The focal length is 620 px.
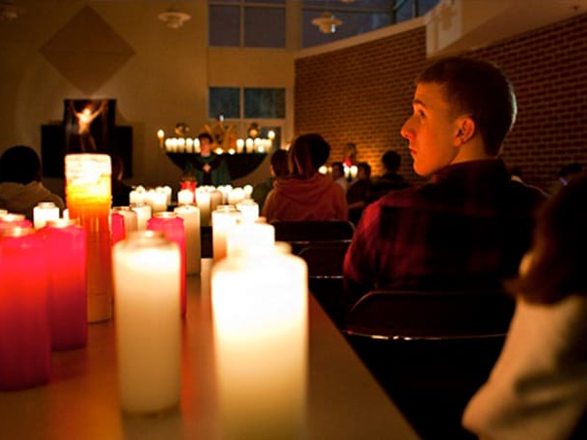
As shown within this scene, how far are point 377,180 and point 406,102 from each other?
15.8 ft

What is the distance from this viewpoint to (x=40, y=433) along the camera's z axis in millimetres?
759

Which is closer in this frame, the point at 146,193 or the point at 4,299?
the point at 4,299

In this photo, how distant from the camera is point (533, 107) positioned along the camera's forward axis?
7.31m

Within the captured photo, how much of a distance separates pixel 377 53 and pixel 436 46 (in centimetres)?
198

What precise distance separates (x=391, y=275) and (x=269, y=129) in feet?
35.8

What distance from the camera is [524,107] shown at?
24.5ft

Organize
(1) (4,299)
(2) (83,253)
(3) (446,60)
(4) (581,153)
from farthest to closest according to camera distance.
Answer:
(4) (581,153) → (3) (446,60) → (2) (83,253) → (1) (4,299)

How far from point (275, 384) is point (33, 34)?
40.3 feet

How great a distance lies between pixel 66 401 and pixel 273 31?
12103 millimetres

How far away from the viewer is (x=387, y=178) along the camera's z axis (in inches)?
224

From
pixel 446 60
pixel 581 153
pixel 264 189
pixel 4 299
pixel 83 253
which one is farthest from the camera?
pixel 581 153

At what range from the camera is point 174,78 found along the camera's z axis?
1193 cm

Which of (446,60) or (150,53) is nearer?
(446,60)

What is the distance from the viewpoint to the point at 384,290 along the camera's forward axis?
1.37 metres

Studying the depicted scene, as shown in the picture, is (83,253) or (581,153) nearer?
(83,253)

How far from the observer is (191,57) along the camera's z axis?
39.2 feet

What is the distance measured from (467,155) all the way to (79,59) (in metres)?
11.2

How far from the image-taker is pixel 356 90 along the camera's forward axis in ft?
36.0

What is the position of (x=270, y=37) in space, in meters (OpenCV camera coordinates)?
(-0.46, -3.64, 12.28)

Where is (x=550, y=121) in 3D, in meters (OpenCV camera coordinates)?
(2.97, -1.14, 7.06)

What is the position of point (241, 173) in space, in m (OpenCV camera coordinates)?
(-0.82, -0.74, 9.80)

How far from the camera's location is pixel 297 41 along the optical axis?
12266 millimetres
